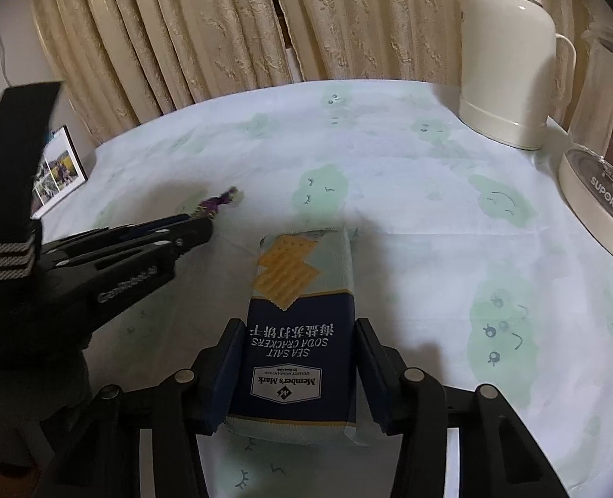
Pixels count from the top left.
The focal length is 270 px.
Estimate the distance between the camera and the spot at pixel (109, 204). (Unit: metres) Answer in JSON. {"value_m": 0.286}
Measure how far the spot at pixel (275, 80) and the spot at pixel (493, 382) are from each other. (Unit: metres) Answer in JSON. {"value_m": 0.849}
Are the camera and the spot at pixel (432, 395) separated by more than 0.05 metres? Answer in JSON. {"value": true}
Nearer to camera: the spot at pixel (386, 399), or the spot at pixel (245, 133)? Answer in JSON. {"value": "spot at pixel (386, 399)"}
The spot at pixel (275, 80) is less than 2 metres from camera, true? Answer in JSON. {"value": true}
